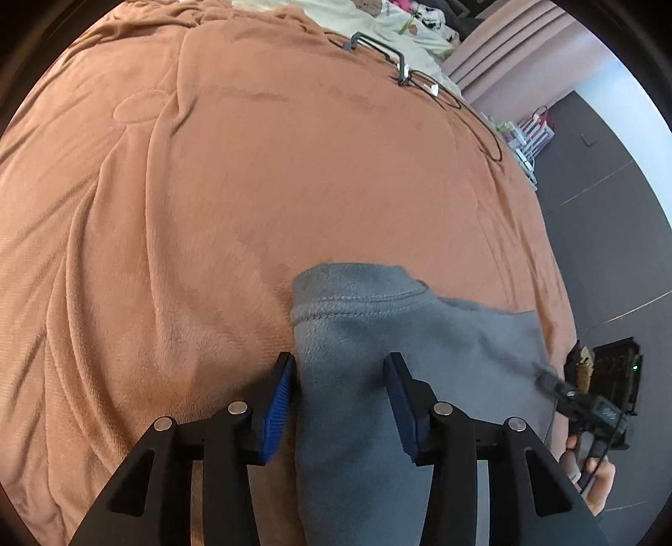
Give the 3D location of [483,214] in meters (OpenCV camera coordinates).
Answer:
(0.196, -0.102, 0.298)

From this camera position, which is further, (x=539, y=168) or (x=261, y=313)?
(x=539, y=168)

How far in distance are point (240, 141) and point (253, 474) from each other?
199 mm

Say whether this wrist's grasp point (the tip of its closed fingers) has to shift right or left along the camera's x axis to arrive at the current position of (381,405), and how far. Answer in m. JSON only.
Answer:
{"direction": "right", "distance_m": 0.021}

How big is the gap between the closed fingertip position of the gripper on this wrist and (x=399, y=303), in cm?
4.4

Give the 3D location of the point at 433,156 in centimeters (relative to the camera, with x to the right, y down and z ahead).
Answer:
(12.0, -16.7, 27.6)

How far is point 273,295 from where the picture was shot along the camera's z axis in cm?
12.7

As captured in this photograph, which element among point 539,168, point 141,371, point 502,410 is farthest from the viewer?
point 539,168

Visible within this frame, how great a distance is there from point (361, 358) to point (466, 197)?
273mm

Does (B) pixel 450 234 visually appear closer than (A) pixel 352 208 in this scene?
No

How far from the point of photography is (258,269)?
129 mm

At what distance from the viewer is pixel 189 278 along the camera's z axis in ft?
0.356

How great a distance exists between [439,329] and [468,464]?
10.7 centimetres

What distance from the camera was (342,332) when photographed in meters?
0.117

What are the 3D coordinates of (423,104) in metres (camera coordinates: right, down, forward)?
(0.129, -0.277, 0.298)

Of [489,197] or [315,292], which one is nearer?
[315,292]

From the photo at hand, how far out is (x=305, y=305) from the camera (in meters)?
0.119

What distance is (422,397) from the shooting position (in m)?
0.080

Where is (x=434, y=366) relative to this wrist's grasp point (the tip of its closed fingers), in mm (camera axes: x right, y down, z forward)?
(59, 11, 12)

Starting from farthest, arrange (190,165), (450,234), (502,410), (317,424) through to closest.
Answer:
(450,234), (502,410), (190,165), (317,424)

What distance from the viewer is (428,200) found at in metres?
0.232

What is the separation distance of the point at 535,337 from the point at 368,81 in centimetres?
36.4

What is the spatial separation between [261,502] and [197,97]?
0.894 ft

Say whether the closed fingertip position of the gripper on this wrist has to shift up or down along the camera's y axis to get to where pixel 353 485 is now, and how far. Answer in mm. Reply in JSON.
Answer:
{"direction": "down", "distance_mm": 58}

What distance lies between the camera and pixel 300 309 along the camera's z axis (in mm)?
119

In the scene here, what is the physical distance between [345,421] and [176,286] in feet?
0.329

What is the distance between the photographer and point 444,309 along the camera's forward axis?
6.07 inches
